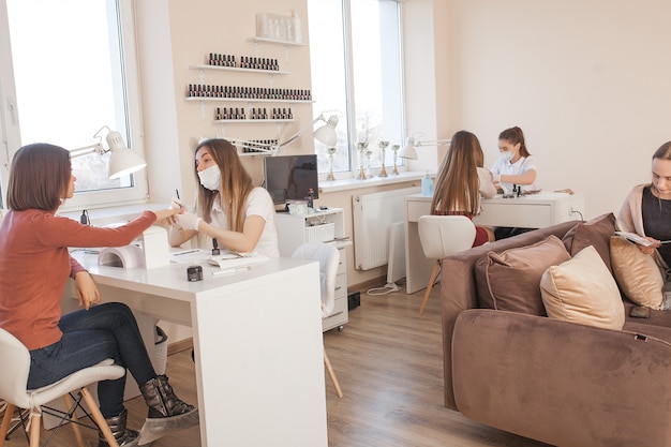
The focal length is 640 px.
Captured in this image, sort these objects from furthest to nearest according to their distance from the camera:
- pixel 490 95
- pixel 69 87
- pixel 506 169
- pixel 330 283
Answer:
pixel 490 95 → pixel 506 169 → pixel 69 87 → pixel 330 283

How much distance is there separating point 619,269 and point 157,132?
269 cm

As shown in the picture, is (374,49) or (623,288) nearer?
(623,288)

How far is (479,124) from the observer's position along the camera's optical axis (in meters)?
5.97

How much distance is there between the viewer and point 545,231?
3.22m

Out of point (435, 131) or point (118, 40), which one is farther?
point (435, 131)

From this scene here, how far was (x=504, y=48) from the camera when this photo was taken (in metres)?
5.74

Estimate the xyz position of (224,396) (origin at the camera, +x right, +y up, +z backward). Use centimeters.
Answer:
(-36, -56, -207)

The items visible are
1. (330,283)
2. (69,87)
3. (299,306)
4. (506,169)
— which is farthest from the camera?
(506,169)

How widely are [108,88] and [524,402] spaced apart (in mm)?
2952

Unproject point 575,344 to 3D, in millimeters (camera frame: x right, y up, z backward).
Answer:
(819, -414, -2176)

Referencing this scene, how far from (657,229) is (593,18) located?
2.86 meters

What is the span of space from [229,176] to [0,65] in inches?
56.8

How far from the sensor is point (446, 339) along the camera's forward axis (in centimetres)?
259

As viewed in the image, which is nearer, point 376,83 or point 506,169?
point 506,169

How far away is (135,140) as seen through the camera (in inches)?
154

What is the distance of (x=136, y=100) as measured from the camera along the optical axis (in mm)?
3895

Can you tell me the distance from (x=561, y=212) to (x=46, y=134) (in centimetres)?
321

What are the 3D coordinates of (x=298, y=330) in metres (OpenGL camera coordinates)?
(-0.14, -0.39, -2.32)

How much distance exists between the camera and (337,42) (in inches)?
213

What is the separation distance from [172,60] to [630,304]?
278cm

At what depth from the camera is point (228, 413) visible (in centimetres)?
209

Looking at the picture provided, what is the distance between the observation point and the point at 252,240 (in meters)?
2.74
